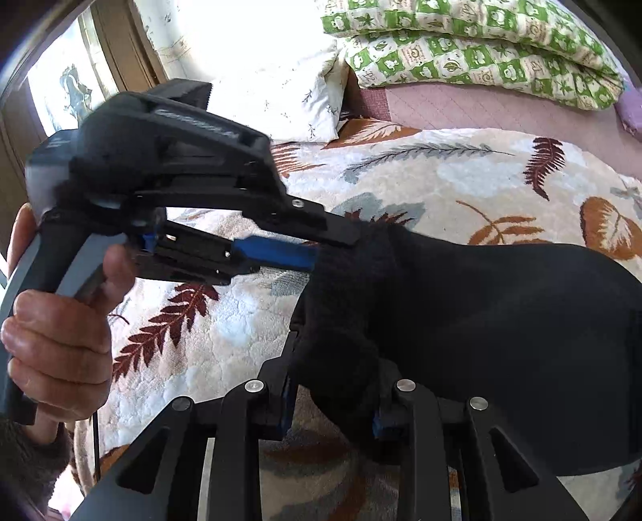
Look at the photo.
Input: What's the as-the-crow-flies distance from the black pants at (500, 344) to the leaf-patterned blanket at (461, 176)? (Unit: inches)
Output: roughly 7.9 inches
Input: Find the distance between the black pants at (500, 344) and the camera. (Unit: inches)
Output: roughly 4.2 inches
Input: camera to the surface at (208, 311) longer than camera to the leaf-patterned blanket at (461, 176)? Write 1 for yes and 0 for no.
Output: 0
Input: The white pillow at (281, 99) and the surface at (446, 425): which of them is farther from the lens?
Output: the white pillow at (281, 99)
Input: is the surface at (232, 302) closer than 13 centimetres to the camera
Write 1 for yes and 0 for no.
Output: 0
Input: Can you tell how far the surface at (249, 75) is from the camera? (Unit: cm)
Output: roughly 36.8 centimetres
